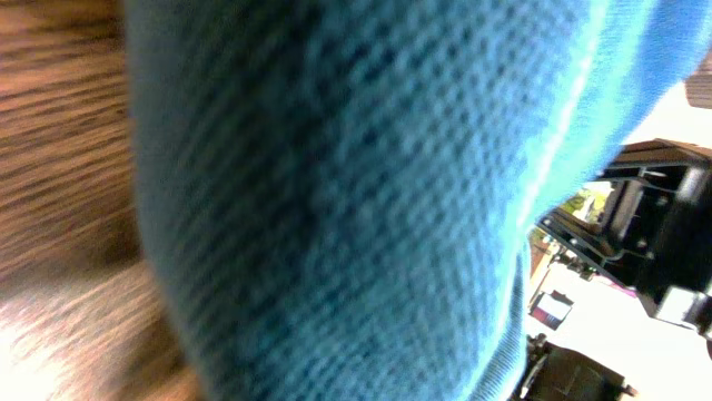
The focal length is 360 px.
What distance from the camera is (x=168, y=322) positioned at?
9.0cm

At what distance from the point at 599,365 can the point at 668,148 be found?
0.287 m

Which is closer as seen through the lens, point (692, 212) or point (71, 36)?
point (71, 36)

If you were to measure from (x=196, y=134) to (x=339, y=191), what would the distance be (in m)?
0.023

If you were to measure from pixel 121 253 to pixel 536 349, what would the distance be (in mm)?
425

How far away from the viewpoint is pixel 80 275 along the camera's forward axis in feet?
0.218

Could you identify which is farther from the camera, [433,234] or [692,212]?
[692,212]

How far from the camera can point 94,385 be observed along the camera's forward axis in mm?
82

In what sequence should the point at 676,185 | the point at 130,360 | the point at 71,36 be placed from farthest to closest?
the point at 676,185 > the point at 130,360 > the point at 71,36

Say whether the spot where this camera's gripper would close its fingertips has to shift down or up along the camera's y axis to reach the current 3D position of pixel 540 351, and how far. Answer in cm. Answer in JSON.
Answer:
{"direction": "down", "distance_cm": 12.7}

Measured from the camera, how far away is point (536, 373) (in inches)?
14.29

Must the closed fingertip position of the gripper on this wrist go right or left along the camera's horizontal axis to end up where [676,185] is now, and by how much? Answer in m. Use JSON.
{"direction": "right", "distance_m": 0.133}

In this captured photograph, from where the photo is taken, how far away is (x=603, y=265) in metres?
0.170

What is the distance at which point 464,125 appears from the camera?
0.056 meters

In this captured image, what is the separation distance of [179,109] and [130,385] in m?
0.077

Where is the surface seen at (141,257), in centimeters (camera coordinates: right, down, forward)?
(-4.5, 1.2, 7.5)

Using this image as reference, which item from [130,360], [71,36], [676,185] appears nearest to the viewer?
[71,36]

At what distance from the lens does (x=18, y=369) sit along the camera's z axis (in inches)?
2.63

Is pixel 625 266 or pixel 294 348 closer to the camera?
pixel 294 348

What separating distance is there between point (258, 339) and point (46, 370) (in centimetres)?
4.7

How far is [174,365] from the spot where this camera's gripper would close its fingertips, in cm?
5.2

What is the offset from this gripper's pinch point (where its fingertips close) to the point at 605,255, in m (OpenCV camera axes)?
(0.119, -0.008, 0.075)

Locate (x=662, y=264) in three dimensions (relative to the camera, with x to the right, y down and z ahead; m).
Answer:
(0.129, 0.026, 0.150)

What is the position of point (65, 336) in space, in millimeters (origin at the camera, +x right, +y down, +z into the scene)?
(-58, 27, 71)

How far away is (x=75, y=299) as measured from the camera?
0.068 m

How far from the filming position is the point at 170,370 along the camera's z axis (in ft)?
0.328

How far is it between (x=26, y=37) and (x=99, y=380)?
0.074m
